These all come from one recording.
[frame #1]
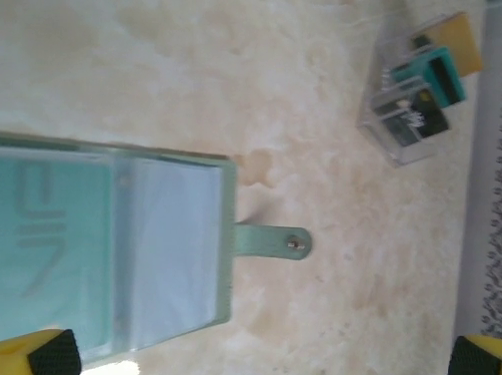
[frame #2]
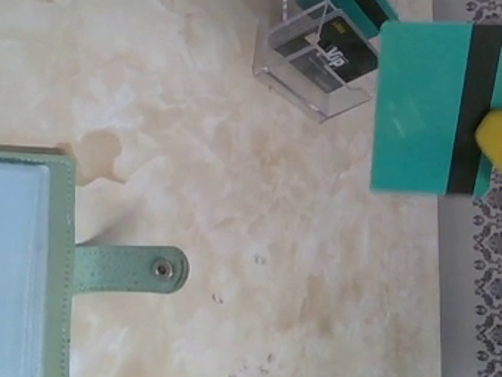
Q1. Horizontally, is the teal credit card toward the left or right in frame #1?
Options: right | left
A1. left

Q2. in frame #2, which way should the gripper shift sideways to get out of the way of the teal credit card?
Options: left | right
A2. left

